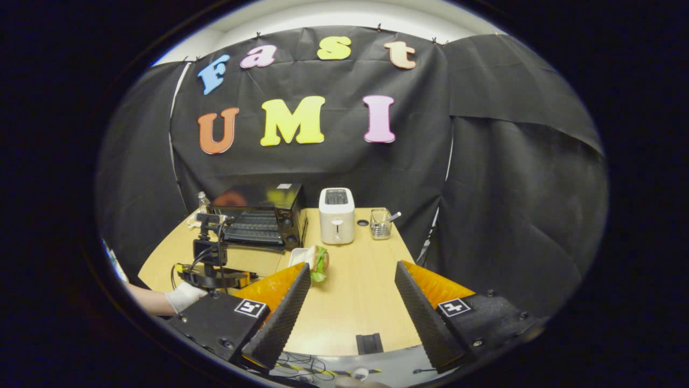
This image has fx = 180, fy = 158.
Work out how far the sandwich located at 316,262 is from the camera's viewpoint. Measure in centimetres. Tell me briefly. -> Maybe 40.7 centimetres.
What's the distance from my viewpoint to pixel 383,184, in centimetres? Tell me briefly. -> About 96.3 centimetres.
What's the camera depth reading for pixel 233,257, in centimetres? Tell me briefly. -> It's 51.3 centimetres away.
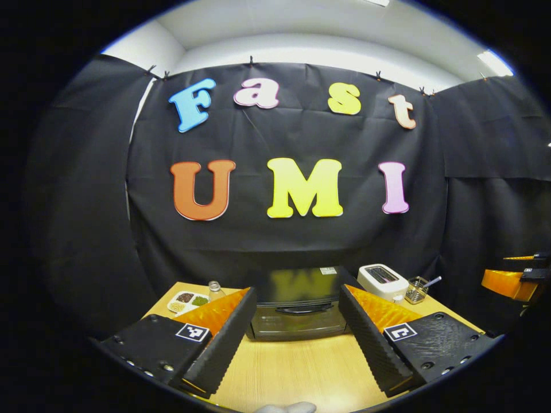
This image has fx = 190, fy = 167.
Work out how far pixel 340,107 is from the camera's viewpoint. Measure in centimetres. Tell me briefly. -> Maybe 78.2 centimetres.
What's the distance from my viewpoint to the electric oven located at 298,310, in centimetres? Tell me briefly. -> About 34.2 centimetres.
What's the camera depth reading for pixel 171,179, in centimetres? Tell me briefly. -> It's 73.7 centimetres away.
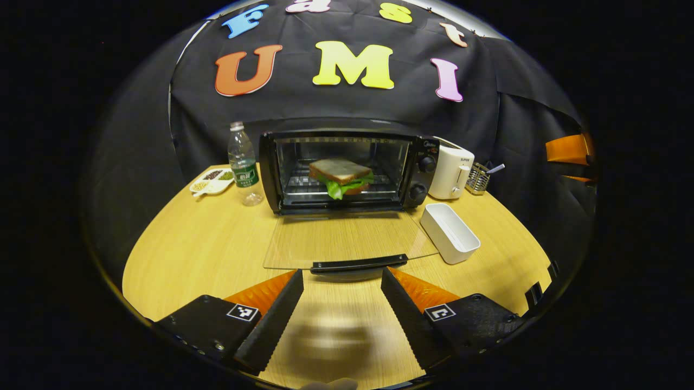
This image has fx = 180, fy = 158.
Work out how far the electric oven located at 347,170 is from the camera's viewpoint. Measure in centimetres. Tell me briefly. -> Maybe 33.8 centimetres.
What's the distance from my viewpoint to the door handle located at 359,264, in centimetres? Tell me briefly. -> About 21.6 centimetres.
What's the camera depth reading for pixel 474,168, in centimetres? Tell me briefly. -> It's 43.5 centimetres away.
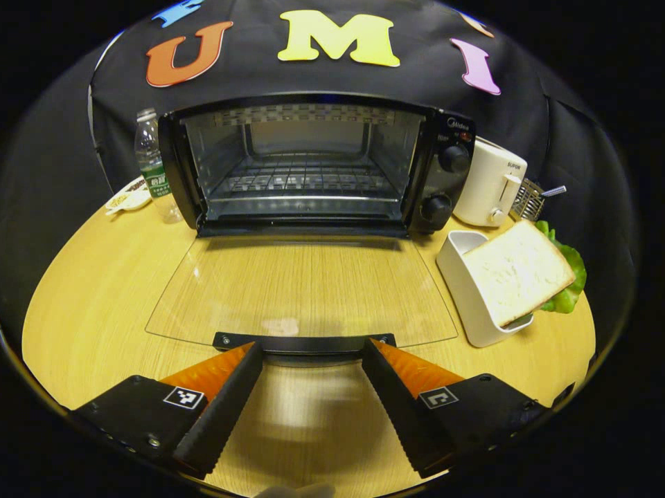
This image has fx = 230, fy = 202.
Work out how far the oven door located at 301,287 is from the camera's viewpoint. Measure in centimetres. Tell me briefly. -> Maybe 22.3 centimetres.
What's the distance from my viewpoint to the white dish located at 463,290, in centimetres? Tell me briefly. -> About 18.9 centimetres.
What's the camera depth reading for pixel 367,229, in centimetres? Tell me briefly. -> It's 26.3 centimetres away.
